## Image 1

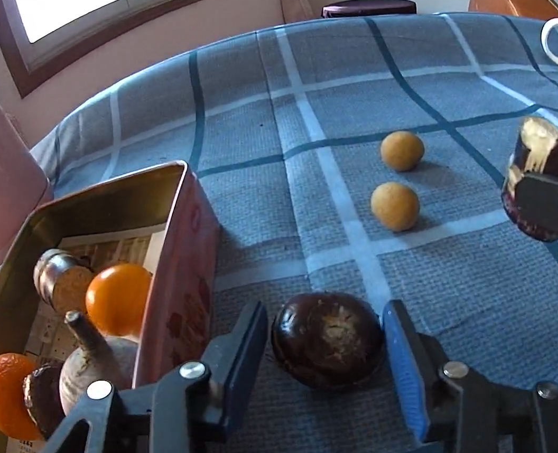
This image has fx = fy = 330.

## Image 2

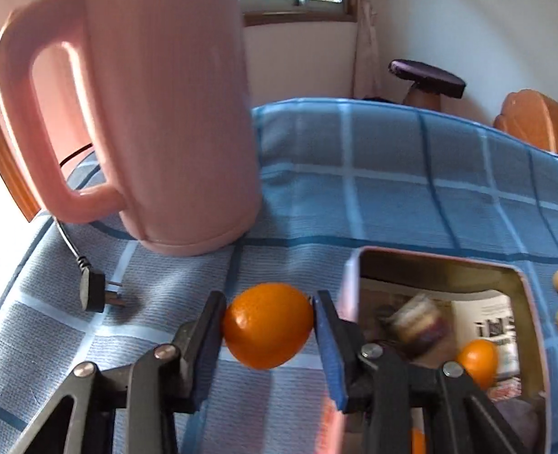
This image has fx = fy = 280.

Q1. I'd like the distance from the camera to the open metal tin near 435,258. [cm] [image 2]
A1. 17.2

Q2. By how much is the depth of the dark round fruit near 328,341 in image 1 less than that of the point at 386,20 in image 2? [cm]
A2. 167.4

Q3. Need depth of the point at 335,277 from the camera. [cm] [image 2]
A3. 21.2

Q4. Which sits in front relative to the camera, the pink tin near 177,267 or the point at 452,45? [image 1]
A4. pink tin near 177,267

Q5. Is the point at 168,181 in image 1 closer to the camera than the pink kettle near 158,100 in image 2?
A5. no

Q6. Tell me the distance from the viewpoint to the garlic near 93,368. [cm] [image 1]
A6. 9.4

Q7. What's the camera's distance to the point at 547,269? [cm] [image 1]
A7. 12.1

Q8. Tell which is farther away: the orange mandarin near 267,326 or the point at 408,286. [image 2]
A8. point at 408,286

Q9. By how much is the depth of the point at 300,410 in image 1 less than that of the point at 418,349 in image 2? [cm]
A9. 3.4

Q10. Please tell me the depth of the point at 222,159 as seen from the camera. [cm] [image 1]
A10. 25.5

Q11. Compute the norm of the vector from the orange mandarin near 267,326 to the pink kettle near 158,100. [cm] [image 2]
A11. 14.2

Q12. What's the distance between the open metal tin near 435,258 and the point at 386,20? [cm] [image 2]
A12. 255.1

